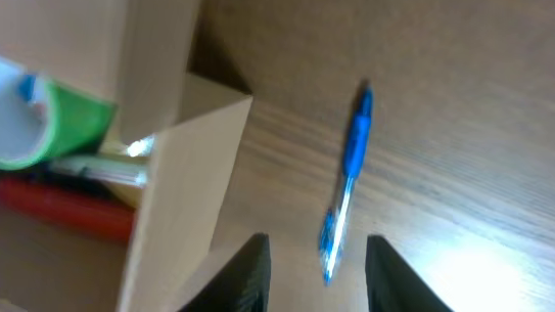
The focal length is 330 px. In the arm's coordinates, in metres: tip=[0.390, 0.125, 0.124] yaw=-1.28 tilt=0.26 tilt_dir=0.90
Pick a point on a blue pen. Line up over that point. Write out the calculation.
Blue pen: pixel (353, 152)
Going straight down, the gripper lands at: (348, 140)
Offset right in the picture ≈ 0.003 m
Offset up in the picture ≈ -0.008 m
Picture right, in the arm's axes = (cos(yaw), sin(yaw)) = (cos(-1.28), sin(-1.28)) = (0.287, -0.958)
Picture up, in the arm's axes = (-sin(yaw), cos(yaw)) = (0.958, 0.287)
Move = offset right × picture right + offset up × picture up = 0.003 × (0.287, -0.958) + (-0.008) × (0.958, 0.287) = (-0.007, -0.005) m
Goal = tip + move = (0.390, 0.125) + (-0.007, -0.005) = (0.383, 0.120) m
Length of the move = √((-0.007)² + (-0.005)²) = 0.009 m
Lined up before the move (within 0.02 m)? 0.009 < 0.02, so yes
